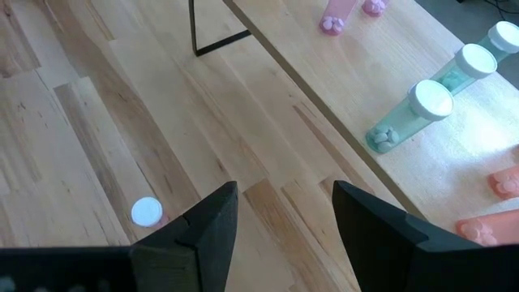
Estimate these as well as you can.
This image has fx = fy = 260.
**Question:** Does the white cap at pixel (430, 96) stretch wider than 1 centimeter?
**Answer:** Yes

**Question:** Which is closer: the pink bottle at pixel (334, 16), the white cap at pixel (430, 96)? Use a full sentence.
**Answer:** When the pink bottle at pixel (334, 16) and the white cap at pixel (430, 96) are compared by distance to the camera, the closer is the white cap.

**Question:** How far from the white cap at pixel (430, 96) is the pink bottle at pixel (334, 16), in cm? Use a full sentence.
**Answer:** The actual distance between the pink bottle at pixel (334, 16) and the white cap at pixel (430, 96) is close to 14.8 centimeters.

